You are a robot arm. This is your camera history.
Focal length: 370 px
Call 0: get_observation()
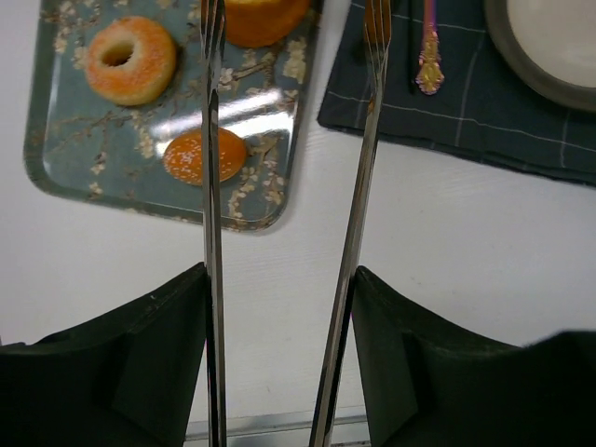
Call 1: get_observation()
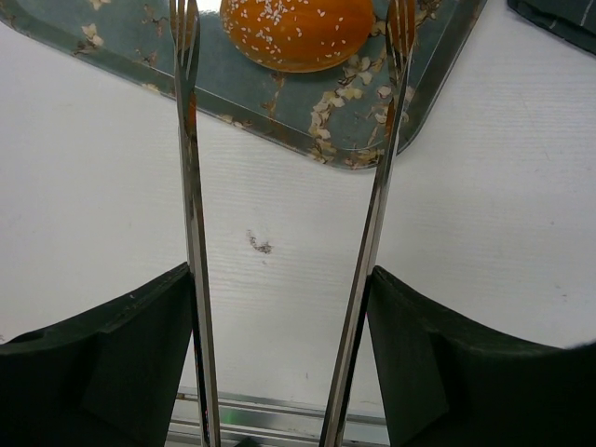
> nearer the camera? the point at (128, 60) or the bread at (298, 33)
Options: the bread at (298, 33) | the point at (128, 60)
the bread at (298, 33)
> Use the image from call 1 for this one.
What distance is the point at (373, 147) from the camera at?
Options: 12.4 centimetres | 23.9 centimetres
23.9 centimetres
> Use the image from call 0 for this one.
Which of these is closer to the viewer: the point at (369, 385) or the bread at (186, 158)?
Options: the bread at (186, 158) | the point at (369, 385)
the point at (369, 385)
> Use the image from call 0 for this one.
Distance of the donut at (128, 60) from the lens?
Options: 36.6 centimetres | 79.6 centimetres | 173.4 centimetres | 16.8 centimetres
36.6 centimetres
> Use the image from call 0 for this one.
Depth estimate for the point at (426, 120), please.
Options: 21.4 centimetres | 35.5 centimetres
35.5 centimetres
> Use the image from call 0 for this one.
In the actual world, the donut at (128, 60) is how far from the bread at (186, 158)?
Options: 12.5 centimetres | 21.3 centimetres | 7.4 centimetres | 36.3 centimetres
12.5 centimetres
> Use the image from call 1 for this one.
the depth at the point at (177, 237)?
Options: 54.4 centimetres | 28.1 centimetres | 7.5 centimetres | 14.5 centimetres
28.1 centimetres
